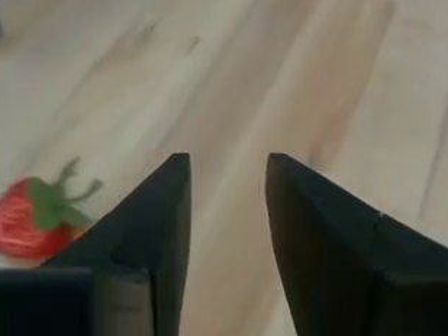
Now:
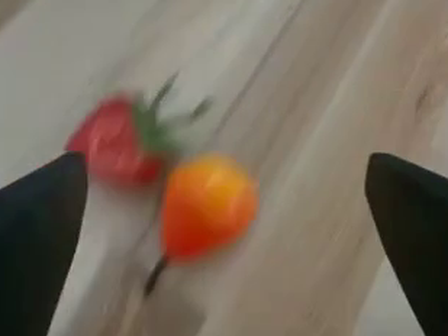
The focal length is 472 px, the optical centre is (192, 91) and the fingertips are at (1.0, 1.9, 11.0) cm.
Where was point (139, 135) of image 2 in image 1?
[46, 211]
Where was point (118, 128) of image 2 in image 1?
[24, 207]
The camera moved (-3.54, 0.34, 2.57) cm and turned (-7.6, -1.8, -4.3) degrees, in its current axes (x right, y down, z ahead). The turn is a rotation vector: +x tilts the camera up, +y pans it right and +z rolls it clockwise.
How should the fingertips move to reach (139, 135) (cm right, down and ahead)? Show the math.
Same point in image 1: (46, 211)
Lens distortion: small
Without the rotation = (46, 211) rotated by (7.6, 1.8, 4.3) degrees = (59, 135)
Disparity in x = 59 - 139 = -80 px
Pixels from centre = 59 - 192 = -133 px
Depth = (focal length × move right - pixels from centre × move ahead) / disparity = (472 × (-3.54) - (-133) × 2.57) / (-80) = (-1670.88 - (-341.81)) / (-80) = -1329.07 / (-80) = 16.6 cm
Right of the camera = (x - centre x) × depth / focal length = (139 - 192) × 16.6 / 472 = -1.9 cm
Down from the camera = (y - centre y) × depth / focal length = (135 - 91) × 16.6 / 472 = 1.5 cm
From the fingertips = (right, down, depth) - fingertips = (-1.9, 1.5, 16.6) - (1.0, 1.9, 11.0) = (-2.9, -0.4, 5.6) cm
Between the fingers? no
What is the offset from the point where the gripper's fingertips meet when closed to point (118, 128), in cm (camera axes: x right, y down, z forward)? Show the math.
Same point in image 1: (24, 207)
Lens distortion: small
Without the rotation = (24, 207) rotated by (7.6, 1.8, 4.3) degrees = (38, 130)
Disparity in x = 38 - 118 = -80 px
Pixels from centre = 38 - 192 = -154 px
Depth = (focal length × move right - pixels from centre × move ahead) / disparity = (472 × (-3.54) - (-154) × 2.57) / (-80) = (-1670.88 - (-395.78)) / (-80) = -1275.1 / (-80) = 15.9 cm
Right of the camera = (x - centre x) × depth / focal length = (118 - 192) × 15.9 / 472 = -2.5 cm
Down from the camera = (y - centre y) × depth / focal length = (128 - 91) × 15.9 / 472 = 1.2 cm
From the fingertips = (right, down, depth) - fingertips = (-2.5, 1.2, 15.9) - (1.0, 1.9, 11.0) = (-3.5, -0.7, 4.9) cm
Between the fingers? no
